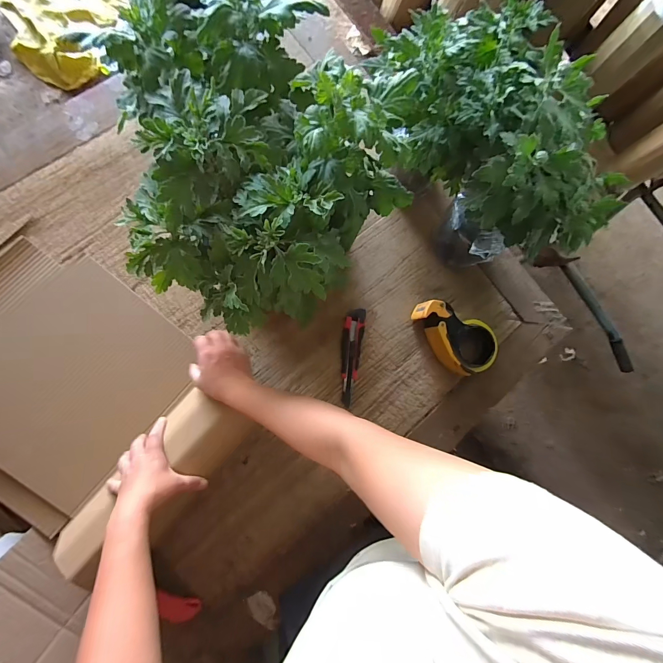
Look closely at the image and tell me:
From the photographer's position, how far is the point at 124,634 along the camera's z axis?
307 millimetres

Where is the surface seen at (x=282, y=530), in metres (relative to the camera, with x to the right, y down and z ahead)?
(-0.089, 0.359, 0.603)

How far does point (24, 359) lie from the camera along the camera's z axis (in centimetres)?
57.8

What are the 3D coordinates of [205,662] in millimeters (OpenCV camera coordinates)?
(-207, 543, 549)

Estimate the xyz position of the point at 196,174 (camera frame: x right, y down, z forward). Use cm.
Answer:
(-14.4, -16.7, 35.7)

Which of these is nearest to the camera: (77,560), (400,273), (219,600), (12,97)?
(77,560)

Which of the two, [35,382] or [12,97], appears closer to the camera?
[35,382]

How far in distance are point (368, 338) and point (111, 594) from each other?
514 millimetres

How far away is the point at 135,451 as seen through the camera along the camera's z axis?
1.610 ft

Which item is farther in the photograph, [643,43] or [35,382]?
[643,43]

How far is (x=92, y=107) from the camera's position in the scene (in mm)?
627

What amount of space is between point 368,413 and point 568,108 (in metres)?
0.556

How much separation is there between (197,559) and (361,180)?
64.8 cm

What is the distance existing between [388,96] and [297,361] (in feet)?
1.445

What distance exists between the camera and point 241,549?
577 millimetres

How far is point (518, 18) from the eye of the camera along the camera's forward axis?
1.474ft

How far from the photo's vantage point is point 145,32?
356mm

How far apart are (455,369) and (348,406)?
8.79 inches

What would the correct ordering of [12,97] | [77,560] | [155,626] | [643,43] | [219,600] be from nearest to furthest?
1. [155,626]
2. [77,560]
3. [219,600]
4. [643,43]
5. [12,97]

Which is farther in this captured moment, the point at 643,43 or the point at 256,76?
the point at 643,43

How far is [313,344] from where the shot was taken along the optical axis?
2.149 feet

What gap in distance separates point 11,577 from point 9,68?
1584 mm

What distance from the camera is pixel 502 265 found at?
28.76 inches
